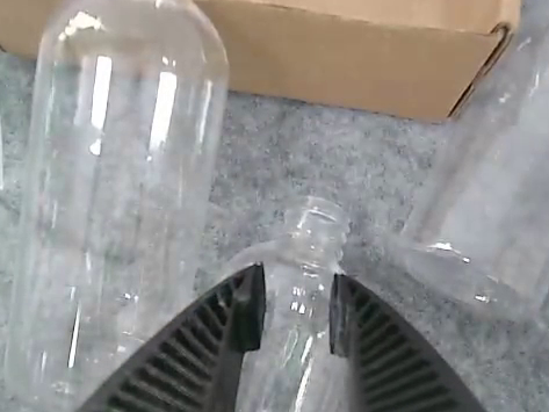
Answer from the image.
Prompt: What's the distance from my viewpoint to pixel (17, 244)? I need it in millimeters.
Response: The camera is 169 millimeters from pixel (17, 244).

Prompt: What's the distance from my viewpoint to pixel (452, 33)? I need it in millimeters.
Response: The camera is 132 millimeters from pixel (452, 33).

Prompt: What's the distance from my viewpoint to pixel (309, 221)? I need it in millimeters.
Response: The camera is 162 millimeters from pixel (309, 221).

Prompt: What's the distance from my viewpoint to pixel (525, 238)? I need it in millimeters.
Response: The camera is 155 millimeters from pixel (525, 238).

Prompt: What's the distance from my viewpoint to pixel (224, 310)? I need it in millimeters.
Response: The camera is 116 millimeters from pixel (224, 310).

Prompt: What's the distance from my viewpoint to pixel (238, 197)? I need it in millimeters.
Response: The camera is 164 millimeters from pixel (238, 197).

